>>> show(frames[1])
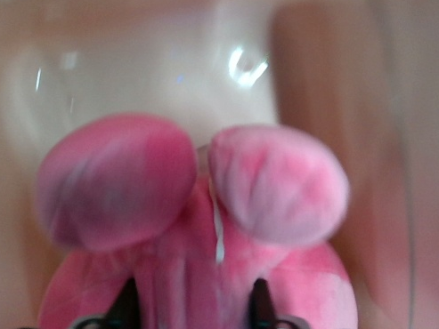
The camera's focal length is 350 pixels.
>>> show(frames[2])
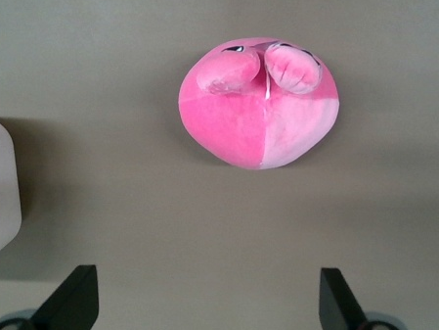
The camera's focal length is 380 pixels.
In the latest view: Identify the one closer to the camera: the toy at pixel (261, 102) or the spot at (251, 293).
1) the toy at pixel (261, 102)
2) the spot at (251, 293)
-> 1) the toy at pixel (261, 102)
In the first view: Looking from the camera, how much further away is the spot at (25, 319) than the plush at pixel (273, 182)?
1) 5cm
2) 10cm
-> 2) 10cm
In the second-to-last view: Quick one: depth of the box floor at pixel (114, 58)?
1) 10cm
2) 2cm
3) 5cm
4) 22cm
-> 4) 22cm
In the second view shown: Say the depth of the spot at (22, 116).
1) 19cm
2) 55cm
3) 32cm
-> 2) 55cm
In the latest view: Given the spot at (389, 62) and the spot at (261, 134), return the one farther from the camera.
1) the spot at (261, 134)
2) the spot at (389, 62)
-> 2) the spot at (389, 62)
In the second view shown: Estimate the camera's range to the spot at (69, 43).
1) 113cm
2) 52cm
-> 2) 52cm
